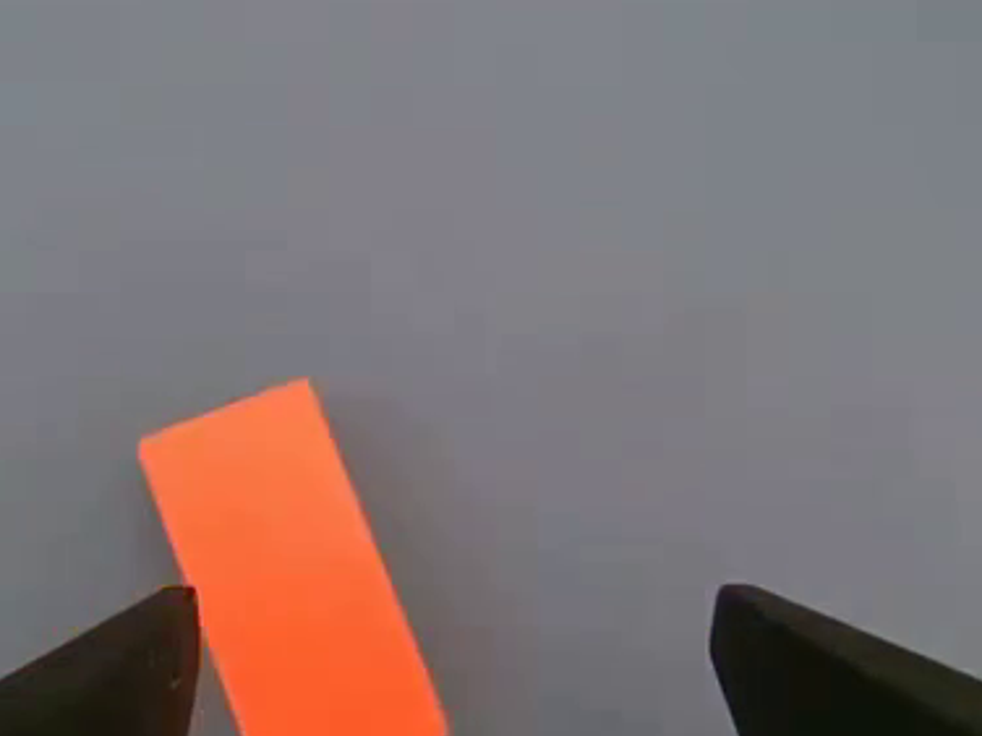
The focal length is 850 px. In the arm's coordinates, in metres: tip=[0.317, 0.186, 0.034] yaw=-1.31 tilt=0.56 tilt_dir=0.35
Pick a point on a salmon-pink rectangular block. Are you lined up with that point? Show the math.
Salmon-pink rectangular block: pixel (296, 593)
Where the gripper would land: (445, 626)
Gap right in the image ≈ -0.023 m
Gap up in the image ≈ 0.004 m
Image right, in the arm's axes = (cos(yaw), sin(yaw)) = (cos(-1.31), sin(-1.31)) = (0.258, -0.966)
Image up, in the arm's axes = (-sin(yaw), cos(yaw)) = (0.966, 0.258)
Move = gap right × image right + gap up × image up = -0.023 × (0.258, -0.966) + 0.004 × (0.966, 0.258) = (-0.002, 0.023) m
Target = tip + move = (0.317, 0.186) + (-0.002, 0.023) = (0.315, 0.209) m
Distance to move = √((-0.002)² + 0.023²) = 0.023 m
Lined up (within 0.02 m)? 0.023 ≥ 0.02, so no
